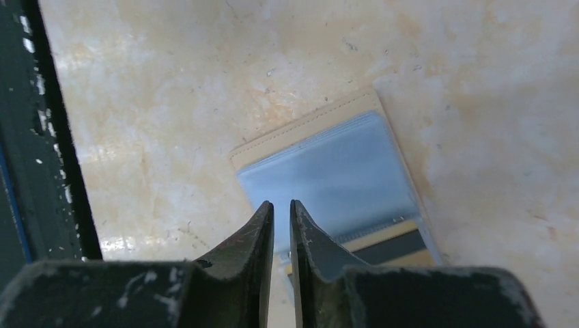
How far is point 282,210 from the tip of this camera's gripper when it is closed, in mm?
43

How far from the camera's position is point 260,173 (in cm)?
19.0

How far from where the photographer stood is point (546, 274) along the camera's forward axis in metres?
0.16

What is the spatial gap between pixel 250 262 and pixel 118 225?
0.697 feet

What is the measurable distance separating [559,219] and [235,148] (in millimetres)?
194

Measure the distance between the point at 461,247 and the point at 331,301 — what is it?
0.16 m

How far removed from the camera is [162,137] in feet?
0.71

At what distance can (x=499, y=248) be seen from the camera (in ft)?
0.55

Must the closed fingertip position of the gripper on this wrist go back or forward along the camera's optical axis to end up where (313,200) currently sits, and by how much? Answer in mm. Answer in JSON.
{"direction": "forward", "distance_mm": 35}

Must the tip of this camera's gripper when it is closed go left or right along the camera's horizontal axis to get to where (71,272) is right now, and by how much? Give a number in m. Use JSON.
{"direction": "left", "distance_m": 0.020}

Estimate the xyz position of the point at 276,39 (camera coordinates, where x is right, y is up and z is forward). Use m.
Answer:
(-0.008, 0.080, 0.186)

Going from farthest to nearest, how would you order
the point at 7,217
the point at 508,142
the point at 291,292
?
the point at 7,217 > the point at 291,292 > the point at 508,142

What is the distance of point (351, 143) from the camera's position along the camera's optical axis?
0.562 feet

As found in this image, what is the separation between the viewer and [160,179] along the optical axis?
0.734 ft

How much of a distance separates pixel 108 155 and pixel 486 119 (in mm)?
264

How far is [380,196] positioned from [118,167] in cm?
19.9

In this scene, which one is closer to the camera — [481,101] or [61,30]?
[481,101]

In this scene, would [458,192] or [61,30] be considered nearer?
[458,192]

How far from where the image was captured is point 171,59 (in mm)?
207

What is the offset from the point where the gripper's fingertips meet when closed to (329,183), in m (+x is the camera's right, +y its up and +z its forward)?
(0.028, 0.010, 0.031)

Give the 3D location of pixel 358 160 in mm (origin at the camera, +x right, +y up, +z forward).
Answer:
(40, 3, 173)

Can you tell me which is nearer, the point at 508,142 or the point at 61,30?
the point at 508,142

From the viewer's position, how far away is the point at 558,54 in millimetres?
149

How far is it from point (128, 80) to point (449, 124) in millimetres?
222

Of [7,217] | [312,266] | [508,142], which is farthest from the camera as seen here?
[7,217]

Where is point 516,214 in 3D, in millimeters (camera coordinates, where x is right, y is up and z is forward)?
(127, -27, 164)

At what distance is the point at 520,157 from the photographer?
15.9 centimetres
